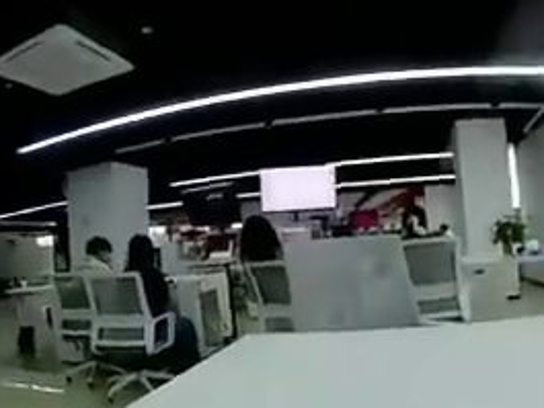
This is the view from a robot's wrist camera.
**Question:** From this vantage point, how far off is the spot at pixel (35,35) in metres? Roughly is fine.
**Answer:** about 3.1 m

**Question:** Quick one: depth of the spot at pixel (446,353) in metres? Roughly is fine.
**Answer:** about 0.7 m

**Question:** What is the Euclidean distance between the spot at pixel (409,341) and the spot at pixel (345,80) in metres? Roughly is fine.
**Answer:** about 3.9 m

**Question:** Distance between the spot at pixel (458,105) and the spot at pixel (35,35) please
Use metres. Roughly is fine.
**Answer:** about 4.9 m

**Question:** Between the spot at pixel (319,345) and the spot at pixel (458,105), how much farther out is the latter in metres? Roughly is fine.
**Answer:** about 4.3 m

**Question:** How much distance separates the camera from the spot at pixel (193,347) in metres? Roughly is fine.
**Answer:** about 3.5 m

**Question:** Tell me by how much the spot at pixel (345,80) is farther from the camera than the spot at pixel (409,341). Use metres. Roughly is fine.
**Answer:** about 3.5 m

